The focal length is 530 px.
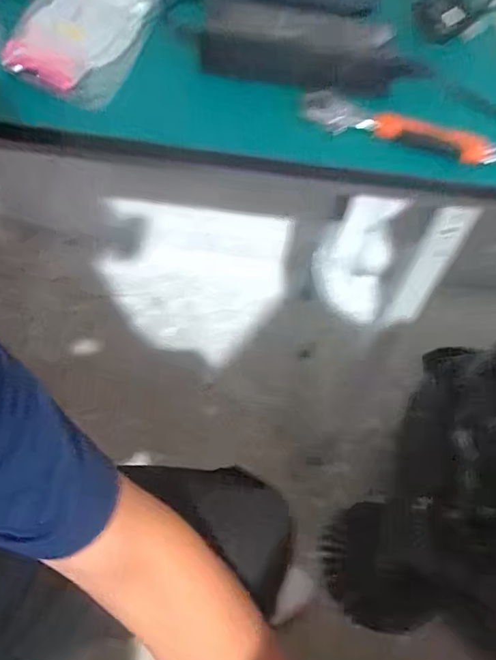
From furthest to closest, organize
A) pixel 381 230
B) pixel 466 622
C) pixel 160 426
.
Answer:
pixel 381 230 → pixel 160 426 → pixel 466 622

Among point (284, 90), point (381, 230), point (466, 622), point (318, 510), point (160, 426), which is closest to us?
point (284, 90)

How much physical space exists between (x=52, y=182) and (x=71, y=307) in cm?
28.6

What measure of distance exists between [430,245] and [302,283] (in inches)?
27.40

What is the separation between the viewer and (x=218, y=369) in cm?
118.6

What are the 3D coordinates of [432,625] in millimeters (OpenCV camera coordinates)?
(306, 489, 893)

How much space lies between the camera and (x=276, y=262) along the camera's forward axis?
1.300m

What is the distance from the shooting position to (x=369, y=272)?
137.8 cm

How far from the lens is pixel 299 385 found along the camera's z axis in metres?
1.173

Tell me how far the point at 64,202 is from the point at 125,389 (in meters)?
0.465

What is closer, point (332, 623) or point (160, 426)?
point (332, 623)

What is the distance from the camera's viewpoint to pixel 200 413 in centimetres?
112.9

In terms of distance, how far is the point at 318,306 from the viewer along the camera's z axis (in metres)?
1.292

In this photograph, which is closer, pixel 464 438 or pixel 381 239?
pixel 464 438

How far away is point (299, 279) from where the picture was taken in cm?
129.7

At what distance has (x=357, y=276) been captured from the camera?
1396mm

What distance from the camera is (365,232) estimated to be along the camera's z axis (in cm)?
129.6

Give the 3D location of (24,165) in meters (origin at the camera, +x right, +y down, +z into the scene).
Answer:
(-0.496, -0.365, 1.176)

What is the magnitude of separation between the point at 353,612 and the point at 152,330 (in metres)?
0.689

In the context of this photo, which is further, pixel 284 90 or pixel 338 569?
pixel 338 569

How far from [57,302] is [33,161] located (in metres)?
0.313

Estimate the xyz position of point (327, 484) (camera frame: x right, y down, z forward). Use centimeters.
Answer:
(15.5, 30.2, 105.0)

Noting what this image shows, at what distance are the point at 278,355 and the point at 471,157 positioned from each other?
772mm
